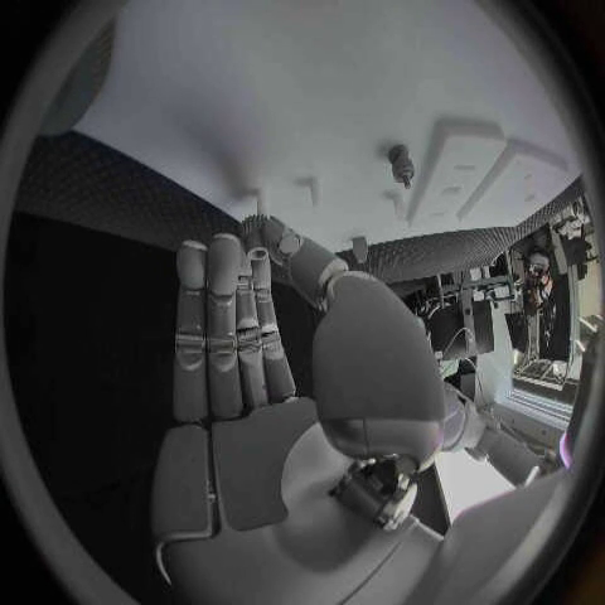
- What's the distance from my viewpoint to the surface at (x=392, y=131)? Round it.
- 7 cm
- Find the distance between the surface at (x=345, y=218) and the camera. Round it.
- 16 cm
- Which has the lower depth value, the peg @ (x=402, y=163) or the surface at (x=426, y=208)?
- the peg @ (x=402, y=163)
